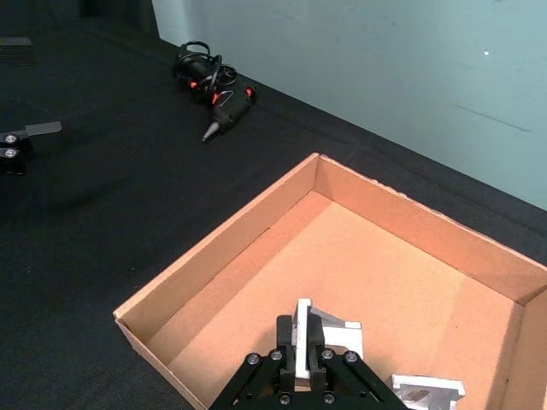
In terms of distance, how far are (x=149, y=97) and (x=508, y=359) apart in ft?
1.428

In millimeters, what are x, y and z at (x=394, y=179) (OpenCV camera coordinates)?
(122, -26, 338)

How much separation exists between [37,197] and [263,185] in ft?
0.648

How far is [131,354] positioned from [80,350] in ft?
0.100

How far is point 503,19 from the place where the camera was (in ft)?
1.551

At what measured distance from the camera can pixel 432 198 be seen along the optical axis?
1.059 feet

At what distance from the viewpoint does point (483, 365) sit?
0.211m

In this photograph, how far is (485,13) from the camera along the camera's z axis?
18.99 inches

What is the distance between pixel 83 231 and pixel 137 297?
4.52 inches

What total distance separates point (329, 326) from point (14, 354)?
0.188 meters

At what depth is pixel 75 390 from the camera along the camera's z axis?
0.613 ft

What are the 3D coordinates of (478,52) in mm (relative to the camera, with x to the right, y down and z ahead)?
(315, -236, 512)

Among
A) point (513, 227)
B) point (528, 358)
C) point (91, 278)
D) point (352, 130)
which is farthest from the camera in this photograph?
point (352, 130)

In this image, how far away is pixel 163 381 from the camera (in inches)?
7.60

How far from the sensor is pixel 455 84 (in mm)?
556

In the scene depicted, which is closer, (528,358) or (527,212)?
(528,358)

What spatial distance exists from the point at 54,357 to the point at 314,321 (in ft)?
0.529

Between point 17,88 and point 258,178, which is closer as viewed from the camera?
point 258,178

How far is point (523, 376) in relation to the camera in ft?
0.629

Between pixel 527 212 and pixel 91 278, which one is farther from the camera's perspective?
pixel 527 212

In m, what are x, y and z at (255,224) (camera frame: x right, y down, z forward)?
(-0.013, 0.014, 0.257)

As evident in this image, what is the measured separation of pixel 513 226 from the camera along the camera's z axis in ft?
0.993

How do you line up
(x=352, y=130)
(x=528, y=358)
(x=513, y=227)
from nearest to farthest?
(x=528, y=358)
(x=513, y=227)
(x=352, y=130)
